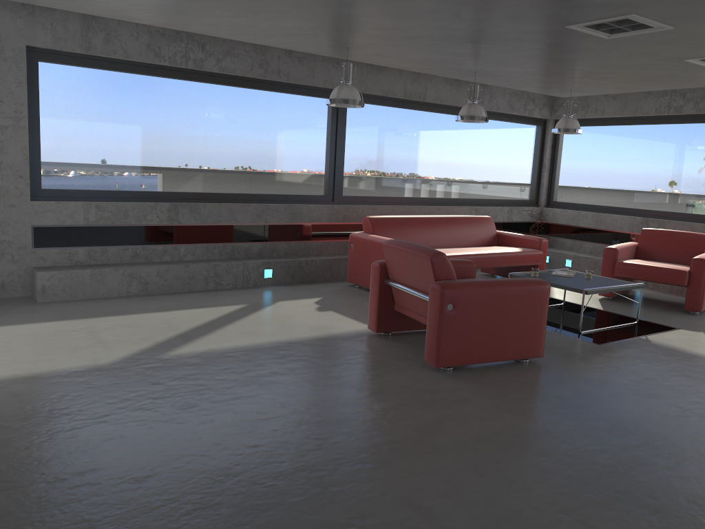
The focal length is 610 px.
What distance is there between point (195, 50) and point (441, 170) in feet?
13.6

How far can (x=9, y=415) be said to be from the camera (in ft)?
11.2

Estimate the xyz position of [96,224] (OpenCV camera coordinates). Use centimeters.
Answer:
(-271, -43, 648)

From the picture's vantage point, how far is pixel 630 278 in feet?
25.8

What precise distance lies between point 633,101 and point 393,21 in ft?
18.9

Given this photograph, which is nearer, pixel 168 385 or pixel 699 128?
pixel 168 385

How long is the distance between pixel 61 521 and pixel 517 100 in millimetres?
9062

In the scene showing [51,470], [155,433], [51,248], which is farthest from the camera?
[51,248]

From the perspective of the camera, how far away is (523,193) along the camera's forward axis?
10482 mm

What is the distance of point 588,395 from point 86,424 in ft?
10.6

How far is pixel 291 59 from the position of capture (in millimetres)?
7455

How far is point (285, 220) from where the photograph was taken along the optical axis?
25.5 feet

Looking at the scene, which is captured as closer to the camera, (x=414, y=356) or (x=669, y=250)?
(x=414, y=356)

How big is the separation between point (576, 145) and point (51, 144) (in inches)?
311

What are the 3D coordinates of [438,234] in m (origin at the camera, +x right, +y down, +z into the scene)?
(1.14, -0.40, 8.11)

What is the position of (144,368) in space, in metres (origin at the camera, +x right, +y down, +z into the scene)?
(-1.46, 0.73, 4.29)

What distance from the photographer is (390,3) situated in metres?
4.38

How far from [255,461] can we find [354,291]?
4417 mm

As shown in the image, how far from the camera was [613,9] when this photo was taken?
421 cm

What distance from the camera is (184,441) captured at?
3216mm

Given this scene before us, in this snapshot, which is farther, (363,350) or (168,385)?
(363,350)

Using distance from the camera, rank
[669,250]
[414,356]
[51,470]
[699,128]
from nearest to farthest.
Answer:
[51,470] < [414,356] < [669,250] < [699,128]

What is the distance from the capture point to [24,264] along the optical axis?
242 inches
